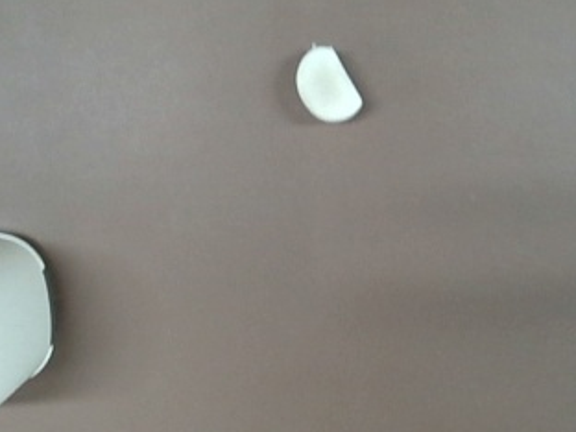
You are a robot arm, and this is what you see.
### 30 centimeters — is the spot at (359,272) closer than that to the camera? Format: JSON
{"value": false}

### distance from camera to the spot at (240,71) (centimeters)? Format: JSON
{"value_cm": 61.4}

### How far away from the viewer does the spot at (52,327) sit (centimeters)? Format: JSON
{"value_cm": 63.1}

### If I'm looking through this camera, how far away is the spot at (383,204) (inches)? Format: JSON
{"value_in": 24.7}

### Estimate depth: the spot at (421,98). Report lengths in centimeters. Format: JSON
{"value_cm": 61.9}

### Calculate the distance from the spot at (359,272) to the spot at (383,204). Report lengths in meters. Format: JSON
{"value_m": 0.064}

